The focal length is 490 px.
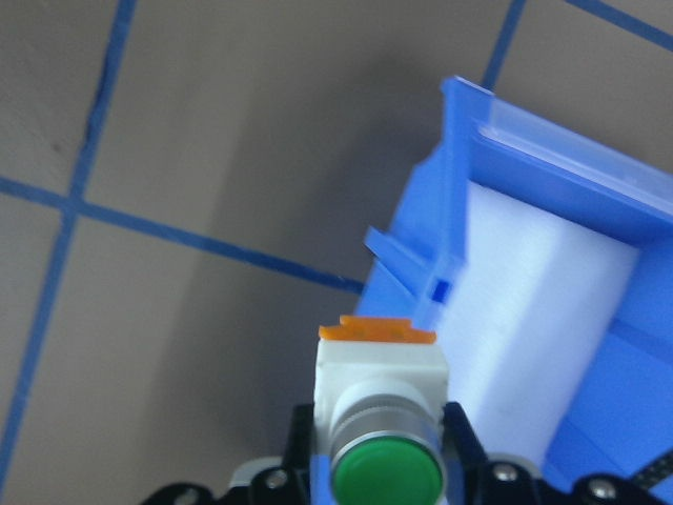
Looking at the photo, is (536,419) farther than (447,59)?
Yes

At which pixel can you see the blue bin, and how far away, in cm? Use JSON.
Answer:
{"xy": [547, 316], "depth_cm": 37.7}

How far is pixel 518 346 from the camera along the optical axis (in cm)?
37.8

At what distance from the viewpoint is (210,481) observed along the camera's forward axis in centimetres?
35.8

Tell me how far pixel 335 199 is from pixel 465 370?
16.8cm

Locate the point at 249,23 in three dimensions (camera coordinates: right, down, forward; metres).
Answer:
(-0.055, -0.139, 0.295)

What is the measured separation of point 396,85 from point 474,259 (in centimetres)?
13.6

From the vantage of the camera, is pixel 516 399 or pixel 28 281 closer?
pixel 28 281

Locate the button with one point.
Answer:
(381, 415)

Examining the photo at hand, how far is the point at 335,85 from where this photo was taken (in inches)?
12.19

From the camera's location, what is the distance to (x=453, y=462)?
0.433 ft

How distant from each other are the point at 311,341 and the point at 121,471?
0.17 metres

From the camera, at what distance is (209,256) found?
0.33 meters

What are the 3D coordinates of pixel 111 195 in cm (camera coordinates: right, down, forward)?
(-14.4, -3.6, 30.5)

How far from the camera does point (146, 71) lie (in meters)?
0.29

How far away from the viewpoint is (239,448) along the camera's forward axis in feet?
1.16

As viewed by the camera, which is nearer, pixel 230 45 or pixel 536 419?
pixel 230 45

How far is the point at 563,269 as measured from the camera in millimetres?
370

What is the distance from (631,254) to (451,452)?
315 mm
